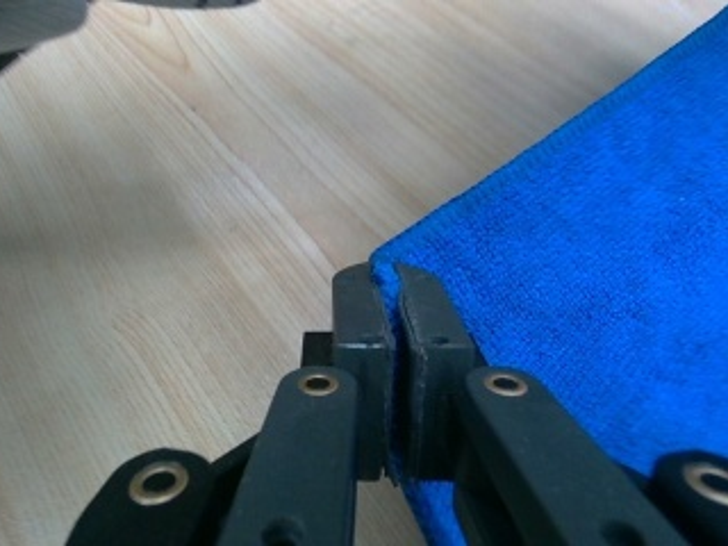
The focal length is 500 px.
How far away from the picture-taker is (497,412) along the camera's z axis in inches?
2.51

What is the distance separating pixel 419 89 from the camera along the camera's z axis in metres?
0.212

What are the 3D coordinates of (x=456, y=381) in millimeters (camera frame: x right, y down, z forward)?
(14, 17, 77)

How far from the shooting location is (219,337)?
147 millimetres

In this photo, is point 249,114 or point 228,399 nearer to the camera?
point 228,399

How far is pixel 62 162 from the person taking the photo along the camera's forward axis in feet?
0.588

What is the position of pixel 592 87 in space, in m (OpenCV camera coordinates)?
(0.099, -0.081, 0.220)

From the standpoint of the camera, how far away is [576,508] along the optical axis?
49mm

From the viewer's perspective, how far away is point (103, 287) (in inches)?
6.03

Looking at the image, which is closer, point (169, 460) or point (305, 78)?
point (169, 460)

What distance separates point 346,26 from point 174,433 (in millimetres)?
196

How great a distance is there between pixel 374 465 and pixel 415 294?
0.031m

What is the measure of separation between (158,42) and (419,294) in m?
0.198

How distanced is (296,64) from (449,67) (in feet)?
0.223

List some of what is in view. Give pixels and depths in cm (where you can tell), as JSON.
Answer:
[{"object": "table", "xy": [153, 228], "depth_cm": 16.6}, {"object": "cloth", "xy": [642, 249]}]

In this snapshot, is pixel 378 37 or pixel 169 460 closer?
pixel 169 460

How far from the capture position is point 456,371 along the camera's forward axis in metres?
0.077

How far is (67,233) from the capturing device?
0.163 m
